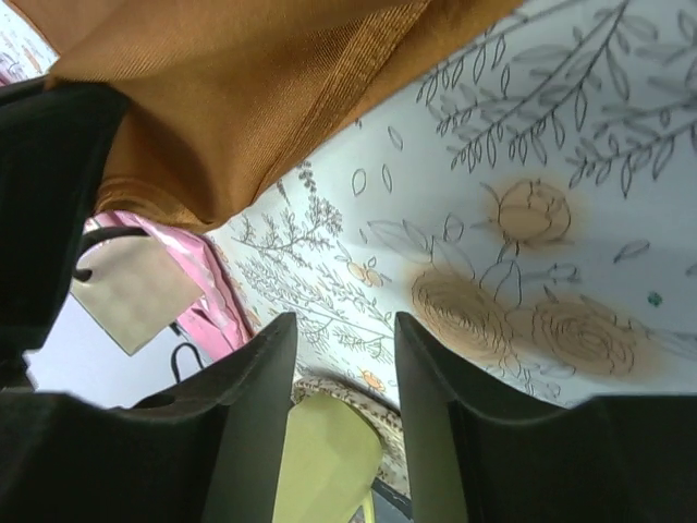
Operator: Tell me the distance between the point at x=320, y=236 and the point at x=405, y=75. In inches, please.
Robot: 3.6
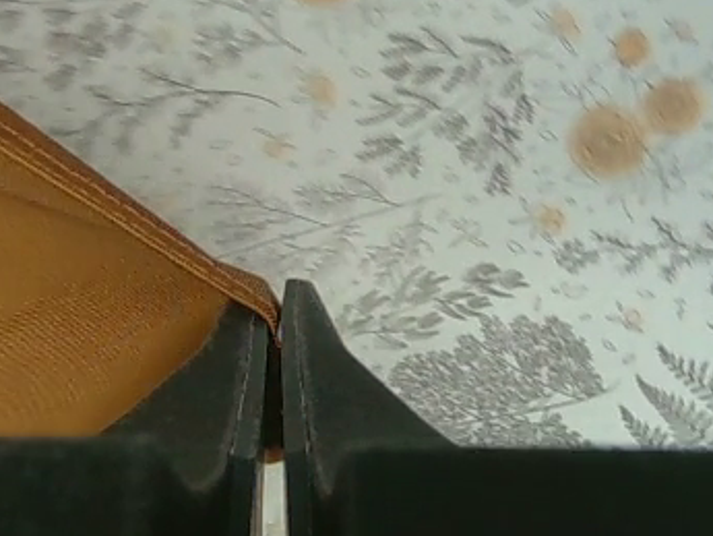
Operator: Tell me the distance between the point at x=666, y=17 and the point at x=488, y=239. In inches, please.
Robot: 6.2
